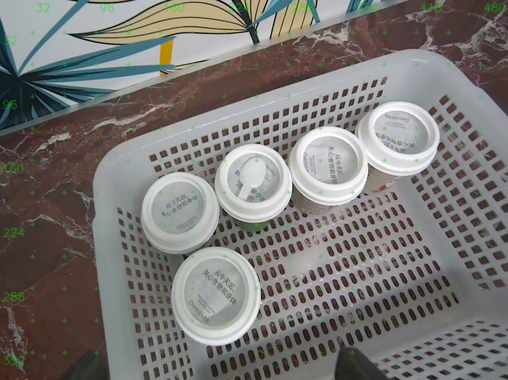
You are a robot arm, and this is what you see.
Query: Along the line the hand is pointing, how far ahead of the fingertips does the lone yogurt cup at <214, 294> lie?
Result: 4 inches.
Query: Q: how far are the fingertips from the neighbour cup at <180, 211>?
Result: 7 inches.
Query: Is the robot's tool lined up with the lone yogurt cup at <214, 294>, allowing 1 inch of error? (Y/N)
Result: N.
